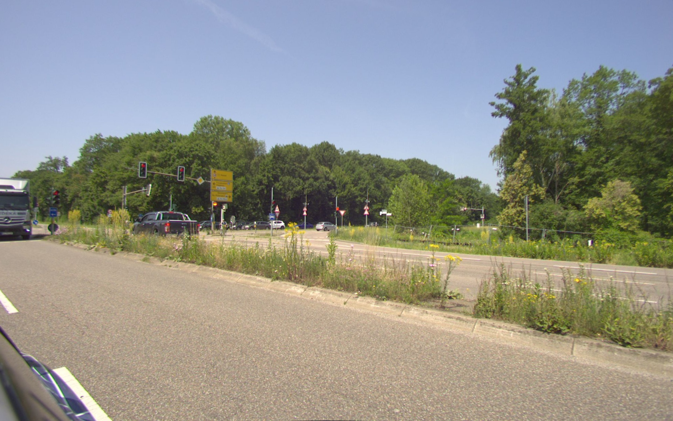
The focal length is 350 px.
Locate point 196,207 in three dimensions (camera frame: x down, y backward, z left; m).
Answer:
(-0.42, -66.18, 25.60)

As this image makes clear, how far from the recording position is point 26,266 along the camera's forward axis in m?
10.3

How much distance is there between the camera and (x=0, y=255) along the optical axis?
1362 centimetres

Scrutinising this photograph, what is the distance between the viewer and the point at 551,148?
41759 mm

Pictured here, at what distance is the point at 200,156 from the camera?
209 ft

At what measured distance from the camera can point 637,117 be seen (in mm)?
41180

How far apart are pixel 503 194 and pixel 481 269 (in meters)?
35.5

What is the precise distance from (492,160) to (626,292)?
164 ft

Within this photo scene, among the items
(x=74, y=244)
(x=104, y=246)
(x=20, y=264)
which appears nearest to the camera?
(x=20, y=264)

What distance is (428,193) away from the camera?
1736 inches

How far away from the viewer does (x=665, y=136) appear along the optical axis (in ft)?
131

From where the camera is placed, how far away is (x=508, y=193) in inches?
1682

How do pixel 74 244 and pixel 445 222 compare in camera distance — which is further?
pixel 445 222

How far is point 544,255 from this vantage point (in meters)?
17.7

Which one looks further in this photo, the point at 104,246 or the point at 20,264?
the point at 104,246

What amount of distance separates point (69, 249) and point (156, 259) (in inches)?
291

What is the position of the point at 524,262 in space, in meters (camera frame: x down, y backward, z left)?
(2.35, -16.00, -8.84)

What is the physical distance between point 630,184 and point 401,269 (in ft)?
118

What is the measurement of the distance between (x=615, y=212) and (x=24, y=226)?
4909 cm

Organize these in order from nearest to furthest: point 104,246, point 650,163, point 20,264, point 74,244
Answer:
point 20,264
point 104,246
point 74,244
point 650,163

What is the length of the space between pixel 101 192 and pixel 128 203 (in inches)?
561

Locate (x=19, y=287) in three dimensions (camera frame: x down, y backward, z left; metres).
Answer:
(1.61, -7.44, 6.64)

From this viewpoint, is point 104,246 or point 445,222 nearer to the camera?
point 104,246
